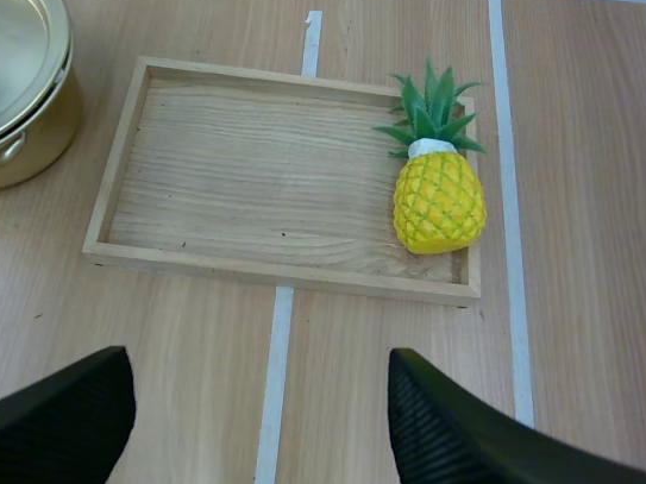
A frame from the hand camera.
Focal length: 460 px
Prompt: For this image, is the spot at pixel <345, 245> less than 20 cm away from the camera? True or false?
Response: False.

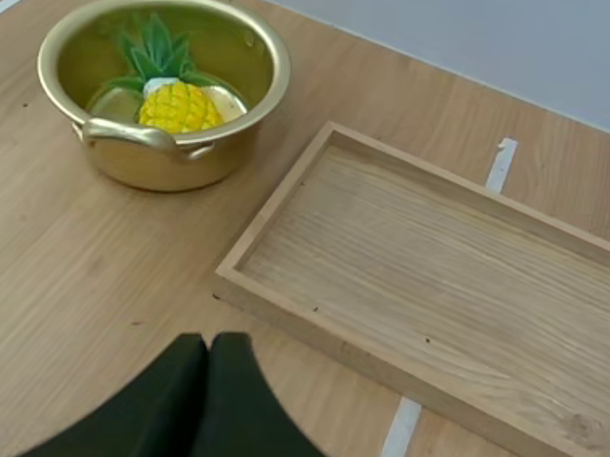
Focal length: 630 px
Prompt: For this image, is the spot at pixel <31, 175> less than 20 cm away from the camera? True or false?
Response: False.

